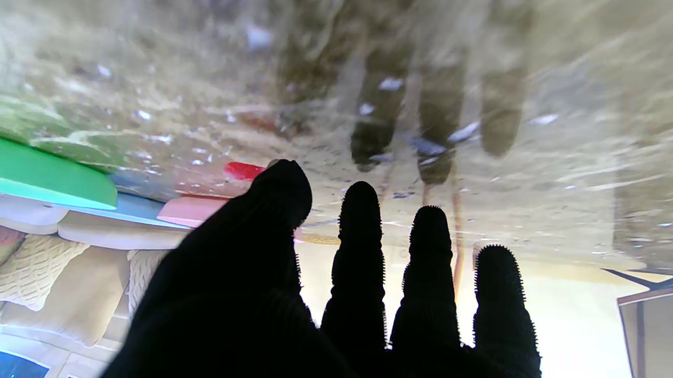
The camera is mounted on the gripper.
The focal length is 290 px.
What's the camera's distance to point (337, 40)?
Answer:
about 0.061 m
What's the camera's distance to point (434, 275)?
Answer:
about 0.116 m
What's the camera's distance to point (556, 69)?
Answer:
about 0.060 m
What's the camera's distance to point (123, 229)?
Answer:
about 0.730 m
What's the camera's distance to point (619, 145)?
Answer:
about 0.084 m
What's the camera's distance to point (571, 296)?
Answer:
about 0.422 m
